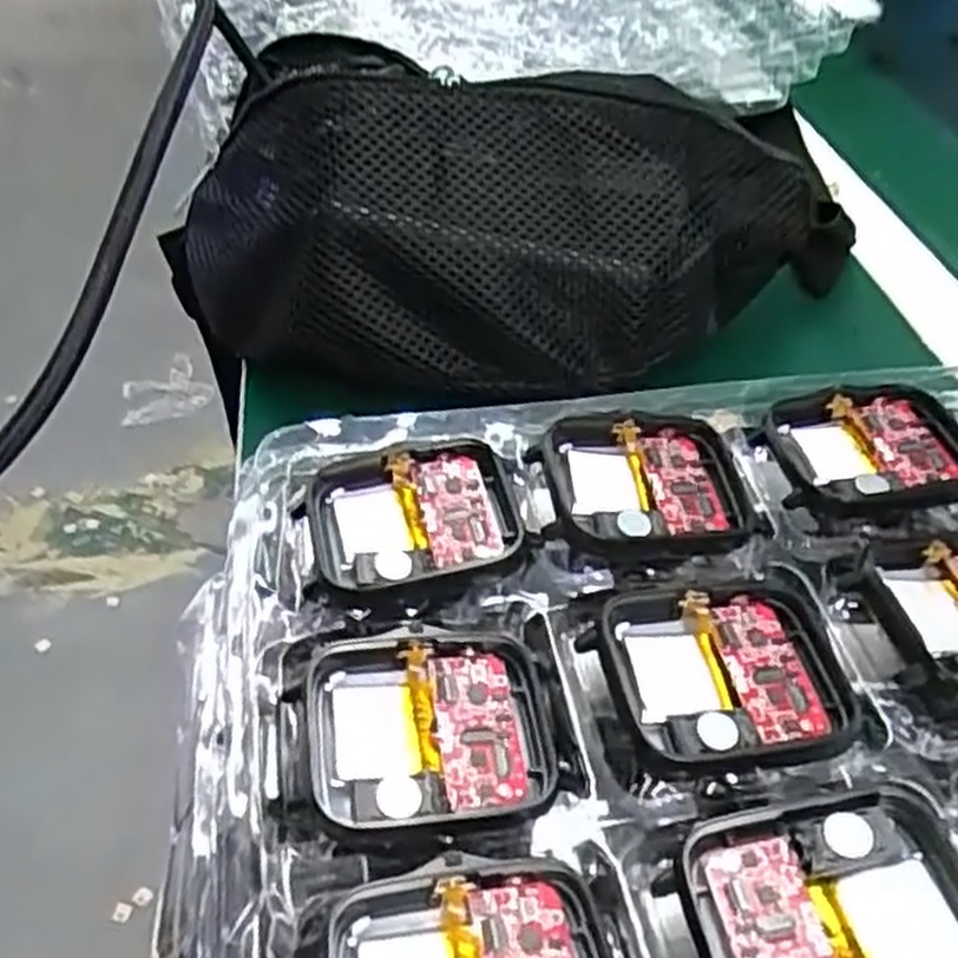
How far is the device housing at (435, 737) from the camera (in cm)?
16.8
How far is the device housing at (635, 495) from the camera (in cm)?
21.0
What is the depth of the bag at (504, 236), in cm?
39.2
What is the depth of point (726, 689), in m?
0.173
